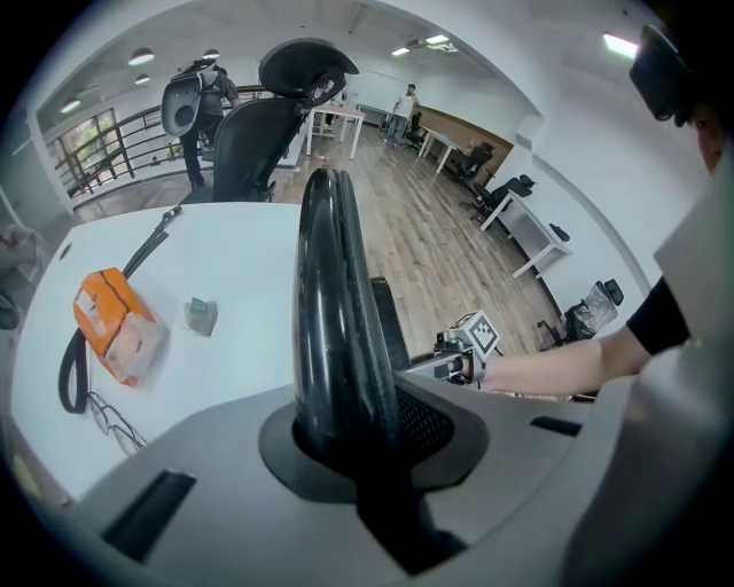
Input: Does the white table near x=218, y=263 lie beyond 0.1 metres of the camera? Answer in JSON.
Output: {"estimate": true}
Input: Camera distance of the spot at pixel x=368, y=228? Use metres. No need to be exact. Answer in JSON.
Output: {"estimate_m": 1.56}
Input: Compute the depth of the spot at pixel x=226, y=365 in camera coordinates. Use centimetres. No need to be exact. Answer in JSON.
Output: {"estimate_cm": 17}
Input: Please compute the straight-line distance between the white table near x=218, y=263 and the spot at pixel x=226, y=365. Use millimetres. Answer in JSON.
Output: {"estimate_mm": 172}
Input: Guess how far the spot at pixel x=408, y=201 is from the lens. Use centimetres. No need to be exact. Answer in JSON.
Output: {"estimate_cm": 210}
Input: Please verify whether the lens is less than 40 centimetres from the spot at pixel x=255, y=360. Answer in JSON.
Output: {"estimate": true}
